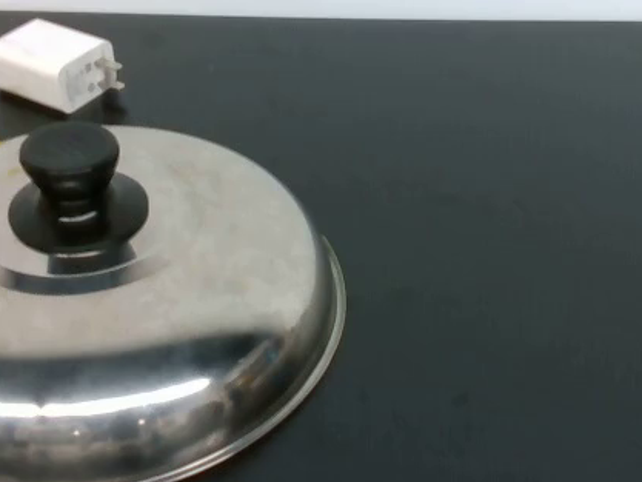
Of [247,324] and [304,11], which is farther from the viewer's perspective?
[304,11]

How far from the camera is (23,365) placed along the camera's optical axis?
13.01 inches

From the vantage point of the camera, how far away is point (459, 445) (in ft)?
1.150

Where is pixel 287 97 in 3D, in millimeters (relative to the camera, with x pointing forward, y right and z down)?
(554, -20, -84)

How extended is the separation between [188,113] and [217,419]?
23.5cm

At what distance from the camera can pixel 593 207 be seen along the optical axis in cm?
47.6

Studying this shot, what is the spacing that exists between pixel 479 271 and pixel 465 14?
0.276m

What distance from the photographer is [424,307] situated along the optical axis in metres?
0.412

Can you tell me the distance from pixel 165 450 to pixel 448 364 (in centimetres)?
12.1

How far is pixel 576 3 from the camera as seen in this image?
64.7 cm

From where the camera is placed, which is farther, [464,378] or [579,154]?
[579,154]

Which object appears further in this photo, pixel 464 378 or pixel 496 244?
pixel 496 244

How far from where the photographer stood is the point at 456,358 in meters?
0.387

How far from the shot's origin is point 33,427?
1.064 feet

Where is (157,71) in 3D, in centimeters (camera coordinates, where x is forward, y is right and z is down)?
(57.1, -9.8, -10.1)

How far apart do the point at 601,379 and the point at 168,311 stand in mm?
178

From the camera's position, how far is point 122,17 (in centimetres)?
62.5

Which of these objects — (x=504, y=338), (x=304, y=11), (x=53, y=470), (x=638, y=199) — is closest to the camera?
(x=53, y=470)

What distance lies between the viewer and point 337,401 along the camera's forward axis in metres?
0.366

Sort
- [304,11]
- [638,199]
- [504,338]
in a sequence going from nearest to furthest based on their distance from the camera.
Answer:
1. [504,338]
2. [638,199]
3. [304,11]

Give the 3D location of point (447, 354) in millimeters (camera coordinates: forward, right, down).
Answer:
(388, 53, 48)

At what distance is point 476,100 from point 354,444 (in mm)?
276

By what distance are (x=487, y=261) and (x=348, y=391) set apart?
0.109 m
